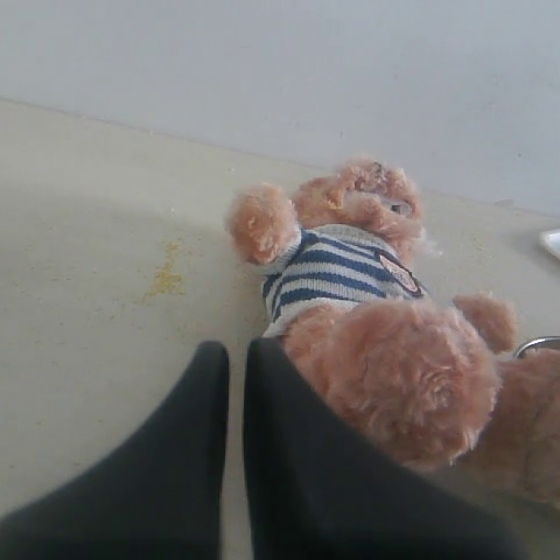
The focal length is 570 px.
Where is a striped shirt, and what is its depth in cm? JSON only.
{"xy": [338, 265], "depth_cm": 36.2}
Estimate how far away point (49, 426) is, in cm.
31.4
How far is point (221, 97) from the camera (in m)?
0.64
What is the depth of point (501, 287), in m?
0.54
